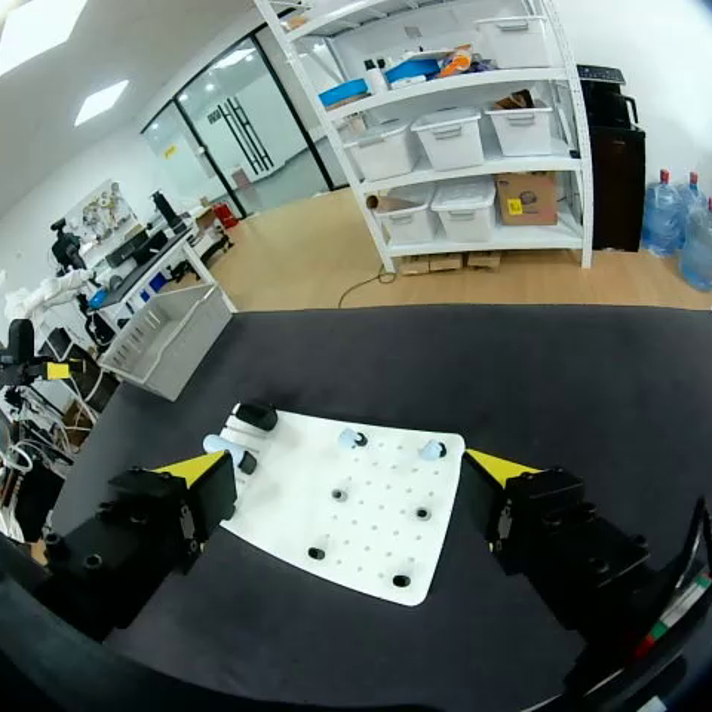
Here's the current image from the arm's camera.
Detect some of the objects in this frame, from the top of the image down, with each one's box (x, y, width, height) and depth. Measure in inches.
1. blue tray: [319, 79, 49, 28], 43.9 in
2. white plastic storage bin: [487, 99, 66, 57], 38.2 in
3. white plastic storage bin: [411, 108, 73, 63], 41.8 in
4. white plastic storage bin: [346, 119, 72, 62], 48.4 in
5. white metal shelf: [359, 138, 222, 56], 38.1 in
6. cardboard box: [497, 172, 61, 53], 49.9 in
7. white plastic storage bin: [432, 177, 63, 65], 52.4 in
8. white plastic storage bin: [375, 182, 69, 63], 61.1 in
9. white metal shelf: [389, 209, 194, 48], 49.9 in
10. cardboard box: [467, 251, 34, 19], 61.0 in
11. cardboard box: [430, 254, 33, 17], 66.2 in
12. cardboard box: [399, 255, 31, 21], 70.1 in
13. white perforated board: [220, 411, 244, 196], 10.0 in

